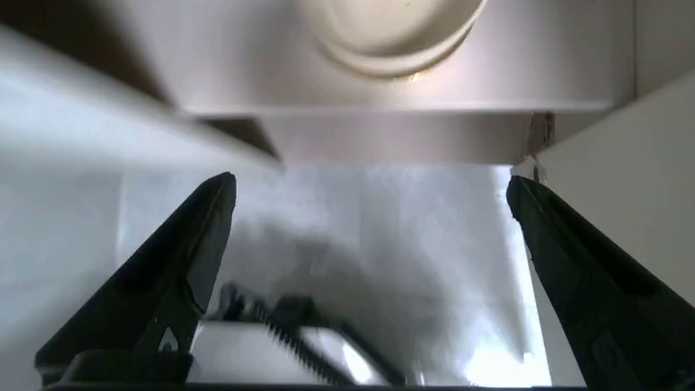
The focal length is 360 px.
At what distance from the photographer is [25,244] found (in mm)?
607

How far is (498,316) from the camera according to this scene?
0.628 meters

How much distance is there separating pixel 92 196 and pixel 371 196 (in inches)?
22.01

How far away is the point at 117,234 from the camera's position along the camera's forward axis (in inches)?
31.03

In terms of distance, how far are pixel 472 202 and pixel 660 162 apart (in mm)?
430

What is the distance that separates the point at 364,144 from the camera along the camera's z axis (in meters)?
0.572

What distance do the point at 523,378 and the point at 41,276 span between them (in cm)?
86.2

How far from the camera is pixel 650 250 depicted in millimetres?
238

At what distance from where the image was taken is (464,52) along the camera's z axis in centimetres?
29.2

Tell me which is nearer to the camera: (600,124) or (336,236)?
(600,124)

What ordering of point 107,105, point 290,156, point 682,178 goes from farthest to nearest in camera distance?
1. point 290,156
2. point 107,105
3. point 682,178

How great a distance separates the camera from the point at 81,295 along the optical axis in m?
0.715

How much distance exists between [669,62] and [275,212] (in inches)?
24.41

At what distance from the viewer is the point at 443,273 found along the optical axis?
0.652 metres

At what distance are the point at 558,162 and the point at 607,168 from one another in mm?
91

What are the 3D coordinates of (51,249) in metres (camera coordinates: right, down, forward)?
(-0.536, 0.097, 0.650)

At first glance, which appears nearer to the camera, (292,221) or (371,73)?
(371,73)

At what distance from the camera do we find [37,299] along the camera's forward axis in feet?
2.073

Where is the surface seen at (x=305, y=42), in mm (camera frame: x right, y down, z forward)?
(-37, -136, 318)

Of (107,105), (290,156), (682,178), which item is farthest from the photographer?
(290,156)

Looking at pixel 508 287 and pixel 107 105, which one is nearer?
pixel 107 105

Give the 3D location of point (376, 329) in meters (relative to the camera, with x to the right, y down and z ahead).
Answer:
(0.053, 0.250, 0.675)

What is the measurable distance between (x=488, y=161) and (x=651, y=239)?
31.0 centimetres
